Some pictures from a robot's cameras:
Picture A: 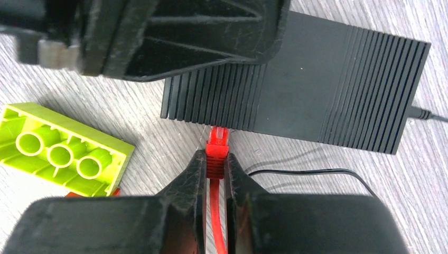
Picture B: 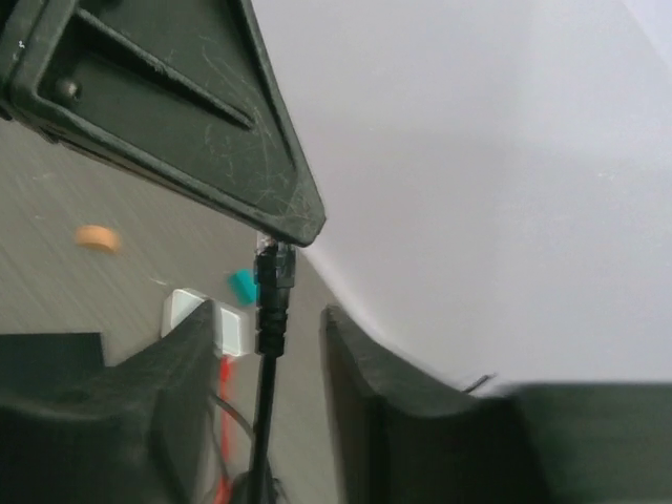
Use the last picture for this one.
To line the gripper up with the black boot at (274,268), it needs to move 0.2 centimetres right.
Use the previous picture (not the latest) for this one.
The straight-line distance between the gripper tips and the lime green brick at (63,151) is 8.9 centimetres.
